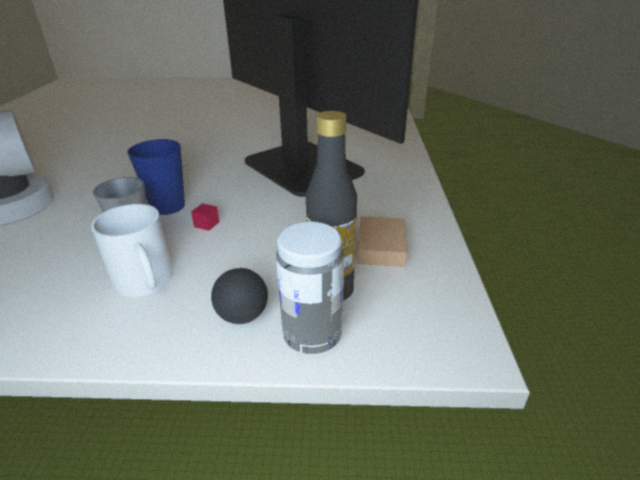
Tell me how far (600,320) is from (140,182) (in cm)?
156.4

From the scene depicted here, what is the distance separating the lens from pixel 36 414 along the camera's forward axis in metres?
1.241

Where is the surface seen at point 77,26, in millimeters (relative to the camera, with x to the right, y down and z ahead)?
(-815, -718, 1465)

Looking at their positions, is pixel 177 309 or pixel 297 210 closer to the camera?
pixel 177 309

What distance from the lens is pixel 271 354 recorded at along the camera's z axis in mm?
485

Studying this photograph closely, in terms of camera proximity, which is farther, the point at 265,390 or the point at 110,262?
the point at 110,262

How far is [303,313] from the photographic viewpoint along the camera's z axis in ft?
1.458

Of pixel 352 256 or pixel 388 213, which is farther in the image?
pixel 388 213

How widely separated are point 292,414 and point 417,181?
769 millimetres

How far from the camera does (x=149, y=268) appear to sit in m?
0.516

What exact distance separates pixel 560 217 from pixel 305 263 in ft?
6.758

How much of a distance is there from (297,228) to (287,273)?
51mm

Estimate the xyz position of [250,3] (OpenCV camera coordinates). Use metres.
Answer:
(-0.132, -0.451, 0.830)

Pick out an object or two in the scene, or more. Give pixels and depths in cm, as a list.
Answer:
- ball (239, 296): 48.4 cm
- block (205, 216): 68.5 cm
- box (382, 241): 62.4 cm
- bottle (334, 190): 47.2 cm

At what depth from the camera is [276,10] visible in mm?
774

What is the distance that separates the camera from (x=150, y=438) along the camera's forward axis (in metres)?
1.176

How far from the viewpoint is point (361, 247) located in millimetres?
612

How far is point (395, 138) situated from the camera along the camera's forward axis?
65.4 centimetres
